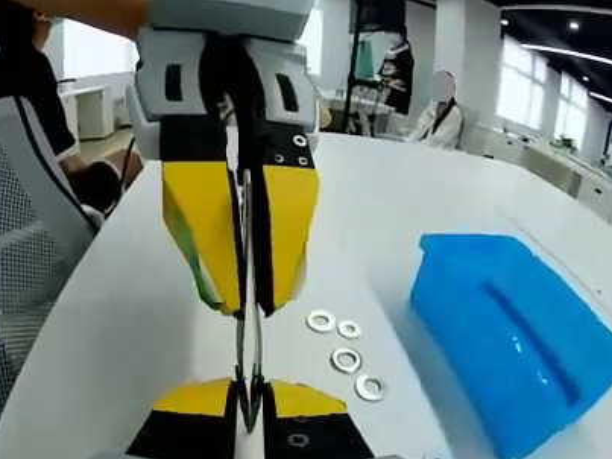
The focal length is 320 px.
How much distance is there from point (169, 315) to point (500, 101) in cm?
540.2

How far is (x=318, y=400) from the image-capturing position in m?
0.091

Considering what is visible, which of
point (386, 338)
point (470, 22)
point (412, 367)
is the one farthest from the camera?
point (470, 22)

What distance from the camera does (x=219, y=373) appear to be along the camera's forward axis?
162mm

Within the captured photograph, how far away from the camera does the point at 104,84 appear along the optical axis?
3526mm

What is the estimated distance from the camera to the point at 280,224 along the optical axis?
98mm

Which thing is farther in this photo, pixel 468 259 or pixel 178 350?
pixel 468 259

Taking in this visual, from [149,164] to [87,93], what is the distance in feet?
12.635

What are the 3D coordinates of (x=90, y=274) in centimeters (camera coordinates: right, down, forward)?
(-16.9, 3.6, 21.2)

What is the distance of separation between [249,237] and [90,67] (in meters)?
5.031

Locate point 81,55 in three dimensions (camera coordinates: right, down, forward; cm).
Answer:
(-309.1, -258.0, 328.8)

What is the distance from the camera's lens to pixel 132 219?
299 mm

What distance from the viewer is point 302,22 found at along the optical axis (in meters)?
0.133

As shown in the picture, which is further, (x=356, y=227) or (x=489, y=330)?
(x=356, y=227)

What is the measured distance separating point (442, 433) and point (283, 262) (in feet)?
0.467

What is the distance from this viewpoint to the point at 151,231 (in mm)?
284

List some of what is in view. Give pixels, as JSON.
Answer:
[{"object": "tweezers", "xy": [251, 321]}]

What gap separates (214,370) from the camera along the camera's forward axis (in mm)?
163
